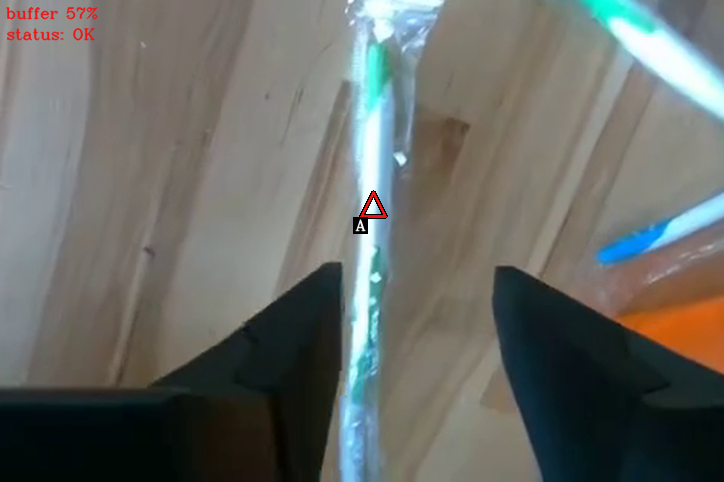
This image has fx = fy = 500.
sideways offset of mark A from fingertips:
left by 1.0 cm
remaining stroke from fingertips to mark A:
4.9 cm
